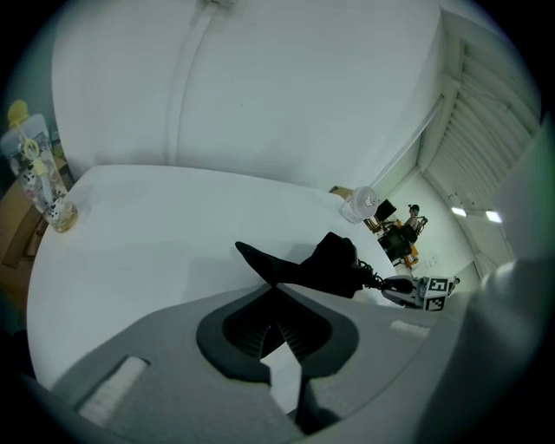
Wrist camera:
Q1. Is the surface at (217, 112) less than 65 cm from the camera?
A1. Yes

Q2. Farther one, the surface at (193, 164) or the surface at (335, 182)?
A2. The surface at (335, 182), I'd say.

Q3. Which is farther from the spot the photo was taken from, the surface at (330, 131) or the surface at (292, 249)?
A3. The surface at (330, 131) is farther.

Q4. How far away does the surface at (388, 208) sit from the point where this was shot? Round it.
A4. It's 262 cm away.

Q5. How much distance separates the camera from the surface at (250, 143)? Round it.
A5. That's 43 cm.

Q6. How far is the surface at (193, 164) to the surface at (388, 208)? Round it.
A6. It's about 383 cm.

